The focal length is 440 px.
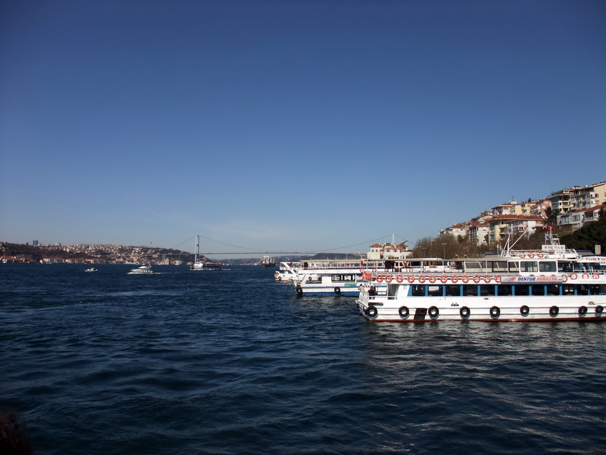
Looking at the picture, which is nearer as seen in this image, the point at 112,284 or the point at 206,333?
the point at 206,333

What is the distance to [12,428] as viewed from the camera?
2389 millimetres

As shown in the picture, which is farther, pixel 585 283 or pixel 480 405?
pixel 585 283

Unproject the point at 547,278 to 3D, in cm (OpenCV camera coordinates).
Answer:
(1498, 313, 2669)

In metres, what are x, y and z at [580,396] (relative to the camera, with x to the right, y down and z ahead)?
(8.43, 5.11, 13.23)

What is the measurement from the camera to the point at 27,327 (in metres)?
26.2

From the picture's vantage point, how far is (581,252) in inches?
1908

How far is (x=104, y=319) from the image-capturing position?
29422 millimetres

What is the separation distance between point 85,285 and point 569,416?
213ft

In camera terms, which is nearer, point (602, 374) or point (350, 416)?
point (350, 416)

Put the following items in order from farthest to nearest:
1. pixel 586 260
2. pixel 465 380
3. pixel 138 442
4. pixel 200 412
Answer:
pixel 586 260
pixel 465 380
pixel 200 412
pixel 138 442

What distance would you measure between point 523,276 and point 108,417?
24.0m

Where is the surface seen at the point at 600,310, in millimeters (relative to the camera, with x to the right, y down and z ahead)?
(18149, 5038, 26609)

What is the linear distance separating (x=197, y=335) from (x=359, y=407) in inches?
531

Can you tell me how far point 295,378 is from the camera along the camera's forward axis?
1496cm

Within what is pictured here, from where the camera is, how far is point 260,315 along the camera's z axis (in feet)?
106

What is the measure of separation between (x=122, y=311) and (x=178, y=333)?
12239mm

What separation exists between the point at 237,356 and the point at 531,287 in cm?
1896

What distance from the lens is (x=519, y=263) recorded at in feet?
89.6

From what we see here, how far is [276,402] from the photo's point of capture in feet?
41.0

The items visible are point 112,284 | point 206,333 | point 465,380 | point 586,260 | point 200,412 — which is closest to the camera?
point 200,412

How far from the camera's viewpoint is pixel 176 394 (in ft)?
43.2

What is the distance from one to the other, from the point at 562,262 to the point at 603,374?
13924 millimetres
